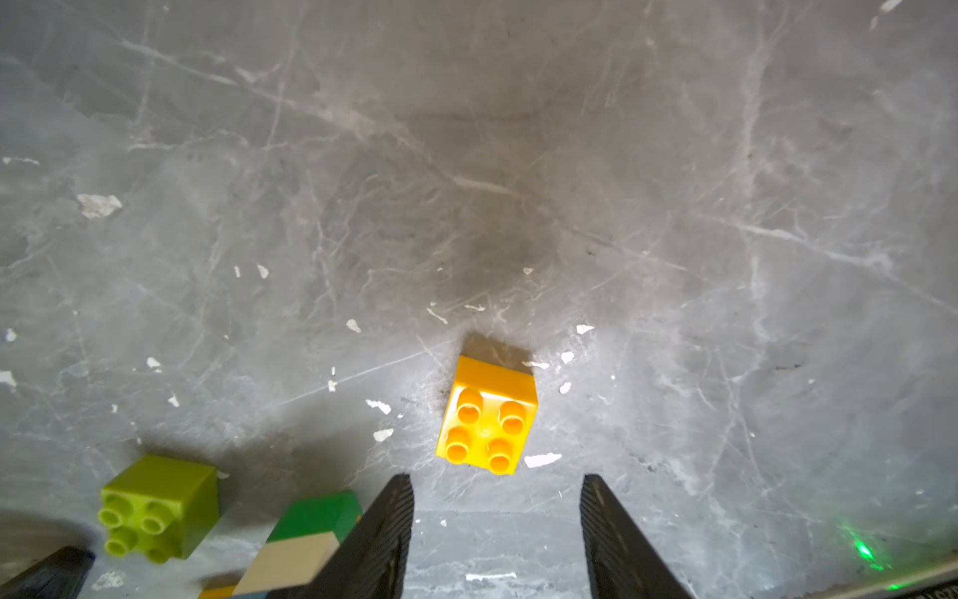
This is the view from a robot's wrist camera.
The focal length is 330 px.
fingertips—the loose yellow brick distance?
3 centimeters
